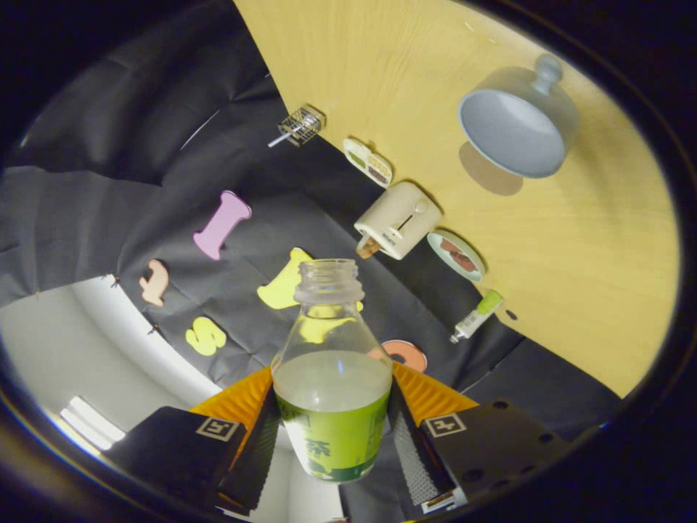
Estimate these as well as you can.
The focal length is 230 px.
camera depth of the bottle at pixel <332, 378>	0.091 m
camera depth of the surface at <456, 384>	0.843 m
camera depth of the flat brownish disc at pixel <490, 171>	0.288 m
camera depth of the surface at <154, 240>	0.846 m
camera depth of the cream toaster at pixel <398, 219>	0.488 m
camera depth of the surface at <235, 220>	0.809 m
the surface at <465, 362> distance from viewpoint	0.842 m
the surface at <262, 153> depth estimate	0.742 m
